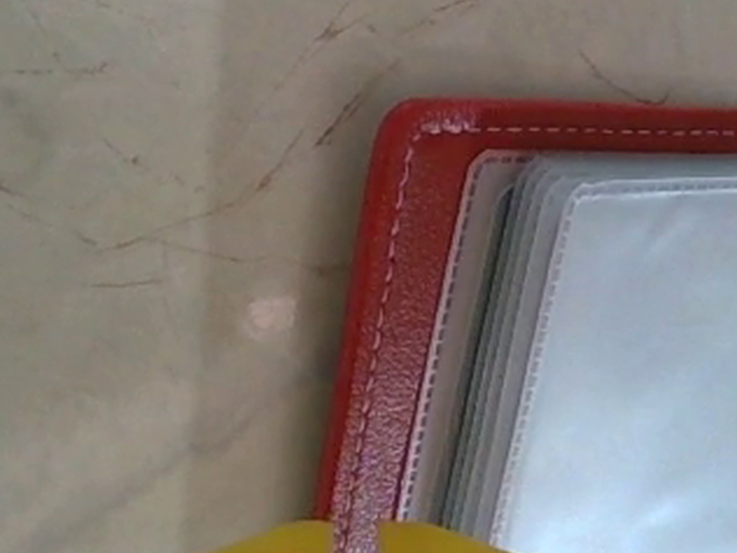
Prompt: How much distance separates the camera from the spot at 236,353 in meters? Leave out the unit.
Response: 0.113

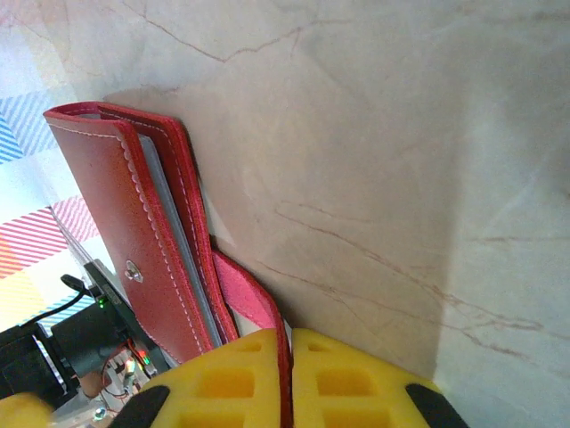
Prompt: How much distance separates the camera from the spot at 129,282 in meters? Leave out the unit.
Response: 0.149

